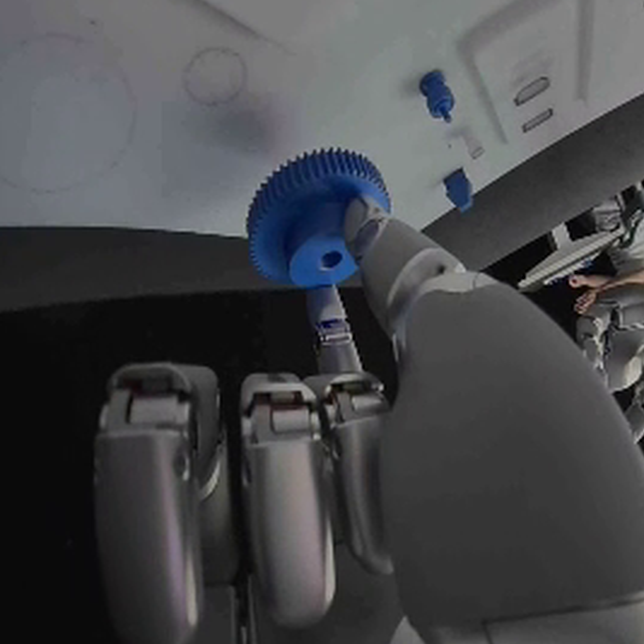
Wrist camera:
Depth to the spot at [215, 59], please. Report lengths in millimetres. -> 105 millimeters
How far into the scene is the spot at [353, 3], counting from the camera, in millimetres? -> 97 millimeters
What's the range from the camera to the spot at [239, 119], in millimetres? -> 135 millimeters
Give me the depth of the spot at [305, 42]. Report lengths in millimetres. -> 108 millimeters
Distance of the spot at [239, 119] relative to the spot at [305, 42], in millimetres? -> 41 millimeters
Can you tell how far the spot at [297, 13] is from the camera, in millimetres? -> 97 millimeters
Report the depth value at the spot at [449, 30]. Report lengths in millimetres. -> 115 millimeters
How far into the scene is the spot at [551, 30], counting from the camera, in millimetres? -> 108 millimeters
